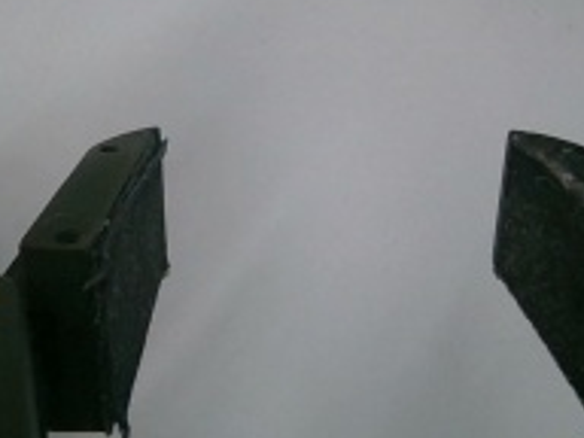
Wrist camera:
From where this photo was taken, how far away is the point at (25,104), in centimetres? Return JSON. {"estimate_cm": 18.1}
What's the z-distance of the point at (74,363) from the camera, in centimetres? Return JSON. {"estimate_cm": 7.7}
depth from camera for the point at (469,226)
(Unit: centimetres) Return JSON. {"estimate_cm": 19.9}
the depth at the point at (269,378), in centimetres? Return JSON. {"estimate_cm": 17.1}
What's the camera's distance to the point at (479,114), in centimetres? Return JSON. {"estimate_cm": 21.4}
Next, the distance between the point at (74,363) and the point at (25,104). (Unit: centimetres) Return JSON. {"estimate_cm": 12.5}
